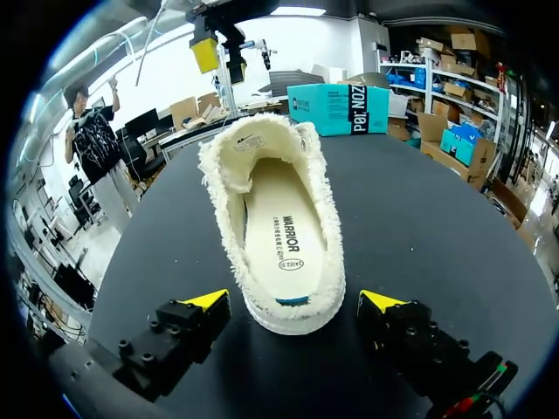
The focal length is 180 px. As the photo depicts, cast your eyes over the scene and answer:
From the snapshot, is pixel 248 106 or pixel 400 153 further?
pixel 248 106

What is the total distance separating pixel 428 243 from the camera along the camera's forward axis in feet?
0.516

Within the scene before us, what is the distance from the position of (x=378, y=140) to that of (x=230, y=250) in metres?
0.468

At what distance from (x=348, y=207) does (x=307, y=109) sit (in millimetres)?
413

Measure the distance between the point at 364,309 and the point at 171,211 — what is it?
0.298m

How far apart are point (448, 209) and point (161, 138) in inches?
118.12

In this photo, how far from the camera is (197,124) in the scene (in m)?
1.180

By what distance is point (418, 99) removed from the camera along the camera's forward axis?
1.833 m

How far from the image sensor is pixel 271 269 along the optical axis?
12.2 cm

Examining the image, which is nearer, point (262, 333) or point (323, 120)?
point (262, 333)

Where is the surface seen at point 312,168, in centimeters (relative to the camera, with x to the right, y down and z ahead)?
(1.5, -3.9, 12.7)

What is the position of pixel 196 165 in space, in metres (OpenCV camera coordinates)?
(-0.238, -0.145, 0.400)

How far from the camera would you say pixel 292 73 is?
2.292m

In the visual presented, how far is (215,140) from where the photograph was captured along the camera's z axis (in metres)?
0.119

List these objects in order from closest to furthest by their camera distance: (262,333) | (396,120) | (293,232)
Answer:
(262,333), (293,232), (396,120)

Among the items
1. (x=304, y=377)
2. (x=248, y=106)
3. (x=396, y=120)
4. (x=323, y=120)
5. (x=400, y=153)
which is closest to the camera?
(x=304, y=377)

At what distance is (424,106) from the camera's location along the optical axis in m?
1.817

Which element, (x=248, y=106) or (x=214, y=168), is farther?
(x=248, y=106)

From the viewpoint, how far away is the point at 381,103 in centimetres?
39.3

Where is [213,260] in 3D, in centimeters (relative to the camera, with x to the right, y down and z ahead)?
(-8.0, 3.8, 17.4)

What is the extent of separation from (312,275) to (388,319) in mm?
61

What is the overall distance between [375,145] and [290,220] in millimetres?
355

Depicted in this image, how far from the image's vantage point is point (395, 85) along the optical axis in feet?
6.648
